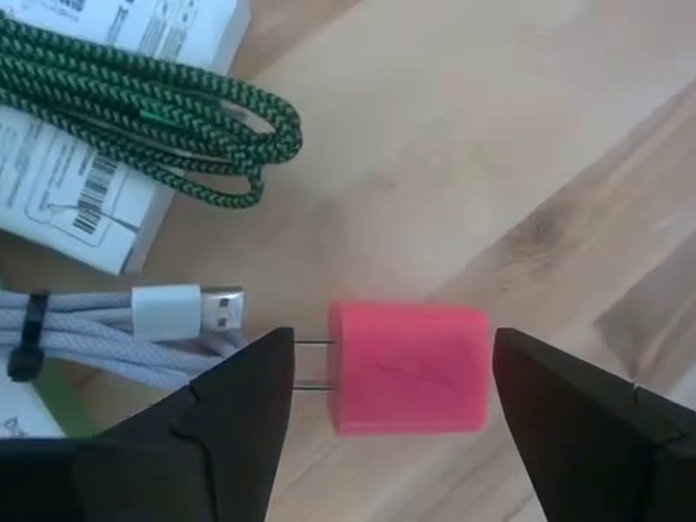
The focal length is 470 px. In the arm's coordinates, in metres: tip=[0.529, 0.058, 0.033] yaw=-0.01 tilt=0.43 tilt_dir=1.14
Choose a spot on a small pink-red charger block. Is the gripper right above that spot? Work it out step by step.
Small pink-red charger block: at (408, 367)
Where the gripper would land: (390, 340)
Gap right in the picture ≈ 0.004 m
Gap up in the picture ≈ -0.007 m
Picture right, in the arm's axes = (cos(yaw), sin(yaw)) = (cos(-0.01), sin(-0.01)) = (1.000, -0.010)
Picture up, in the arm's axes = (-sin(yaw), cos(yaw)) = (0.010, 1.000)
Move = gap right × picture right + gap up × picture up = 0.004 × (1.000, -0.010) + (-0.007) × (0.010, 1.000) = (0.004, -0.007) m
Target = tip + move = (0.529, 0.058) + (0.004, -0.007) = (0.533, 0.051) m
Length of the move = √(0.004² + (-0.007)²) = 0.008 m
Lined up (within 0.02 m)? 0.008 < 0.02, so yes
